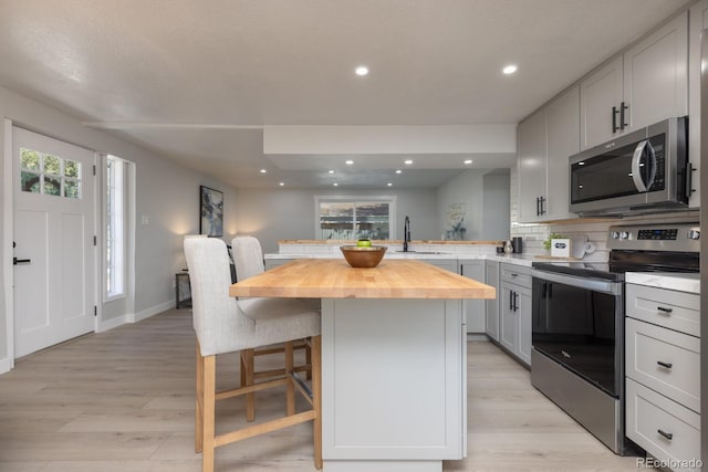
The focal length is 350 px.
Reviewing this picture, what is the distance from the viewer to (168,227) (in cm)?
510

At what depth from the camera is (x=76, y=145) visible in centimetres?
347

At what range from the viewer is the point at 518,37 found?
197 centimetres

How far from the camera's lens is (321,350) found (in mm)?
1528

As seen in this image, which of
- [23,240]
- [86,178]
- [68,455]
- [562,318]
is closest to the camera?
[68,455]

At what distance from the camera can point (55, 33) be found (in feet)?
6.39

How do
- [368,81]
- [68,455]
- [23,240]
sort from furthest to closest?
1. [23,240]
2. [368,81]
3. [68,455]

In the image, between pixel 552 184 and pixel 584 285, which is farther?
pixel 552 184

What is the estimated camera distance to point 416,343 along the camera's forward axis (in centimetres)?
148

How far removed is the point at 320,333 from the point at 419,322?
17.8 inches

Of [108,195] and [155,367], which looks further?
[108,195]

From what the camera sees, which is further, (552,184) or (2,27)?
(552,184)

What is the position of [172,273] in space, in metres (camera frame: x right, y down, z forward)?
(-2.69, 0.56, 5.20)

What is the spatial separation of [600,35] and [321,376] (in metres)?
2.33

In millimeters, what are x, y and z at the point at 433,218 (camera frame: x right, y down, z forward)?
(1840, -412, 8188)

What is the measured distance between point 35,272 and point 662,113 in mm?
4644

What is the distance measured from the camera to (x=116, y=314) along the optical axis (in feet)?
13.5

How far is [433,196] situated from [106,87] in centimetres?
667

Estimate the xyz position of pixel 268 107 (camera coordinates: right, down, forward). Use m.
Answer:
(-0.74, -1.10, 3.02)

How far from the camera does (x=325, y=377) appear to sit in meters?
1.48

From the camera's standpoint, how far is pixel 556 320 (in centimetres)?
217

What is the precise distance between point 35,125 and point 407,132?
326 centimetres

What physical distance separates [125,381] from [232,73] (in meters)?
2.31
